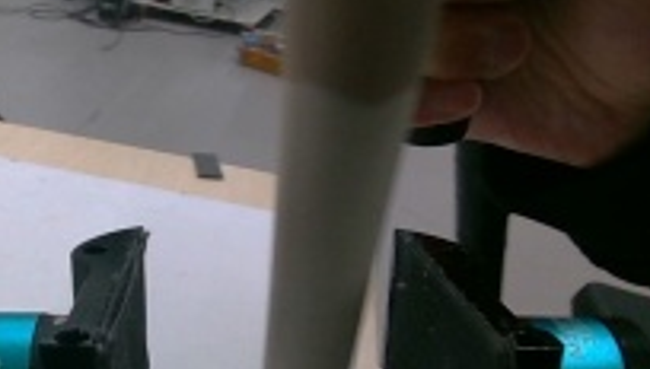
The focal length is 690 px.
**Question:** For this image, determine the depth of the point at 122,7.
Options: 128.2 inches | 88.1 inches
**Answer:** 128.2 inches

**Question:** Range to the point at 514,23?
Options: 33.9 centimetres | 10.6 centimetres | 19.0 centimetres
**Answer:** 19.0 centimetres

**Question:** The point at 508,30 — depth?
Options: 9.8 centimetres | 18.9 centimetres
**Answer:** 18.9 centimetres

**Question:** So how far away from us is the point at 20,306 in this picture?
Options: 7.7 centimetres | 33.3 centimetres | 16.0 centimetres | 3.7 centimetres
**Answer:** 33.3 centimetres

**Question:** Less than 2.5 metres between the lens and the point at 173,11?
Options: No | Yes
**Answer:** No

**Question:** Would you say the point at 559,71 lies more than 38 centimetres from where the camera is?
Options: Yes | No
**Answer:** No

